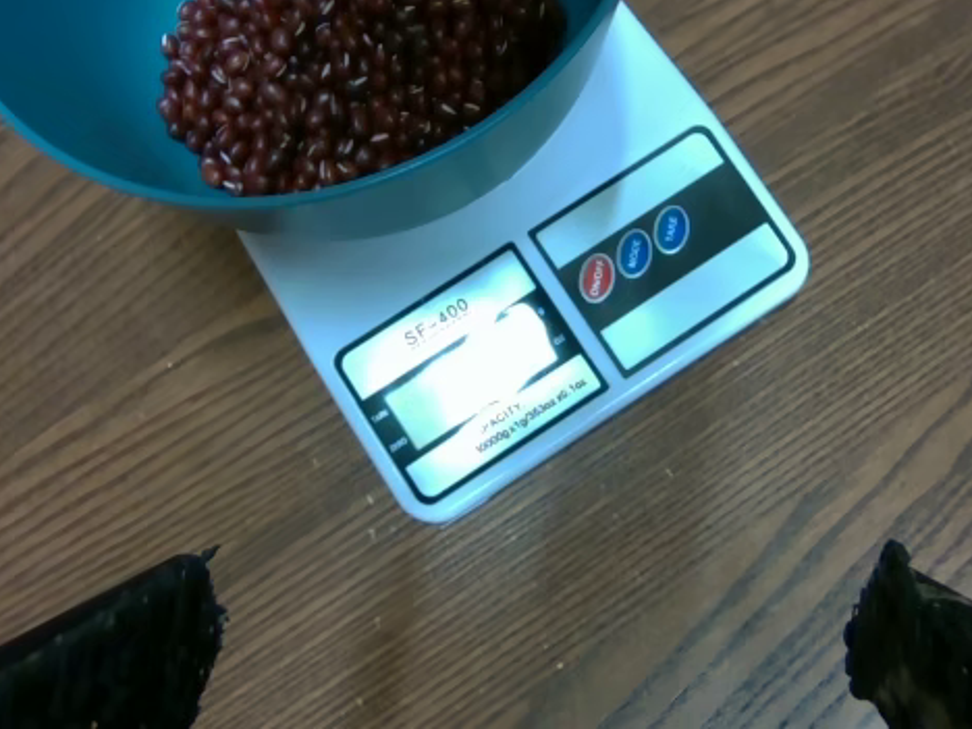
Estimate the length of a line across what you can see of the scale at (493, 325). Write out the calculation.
Actual size ≈ 15.1 cm
Edge pixels: (328, 389), (730, 139)
Size in pixels = √((730 - 328)² + (389 - 139)²) = 473 px
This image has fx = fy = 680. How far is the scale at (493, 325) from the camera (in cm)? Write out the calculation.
Distance = focal length · actual size / size in pixels = 680 · 15.1 / 473 = 21.7 cm
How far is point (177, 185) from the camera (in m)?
0.187
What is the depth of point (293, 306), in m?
0.216
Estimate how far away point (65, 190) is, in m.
0.252
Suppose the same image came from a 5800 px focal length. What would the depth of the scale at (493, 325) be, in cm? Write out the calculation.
Distance = focal length · actual size / size in pixels = 5800 · 15.1 / 473 = 185.2 cm
